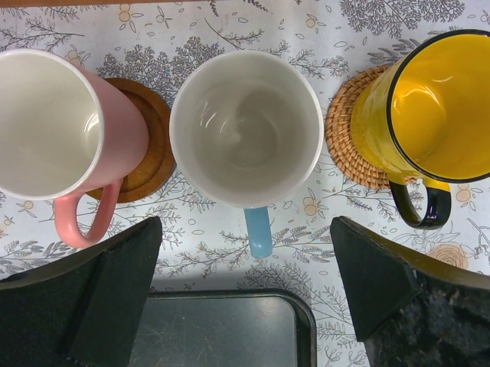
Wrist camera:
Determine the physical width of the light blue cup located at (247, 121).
0.079 m
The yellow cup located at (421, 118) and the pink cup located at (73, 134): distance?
They're about 0.285 m apart.
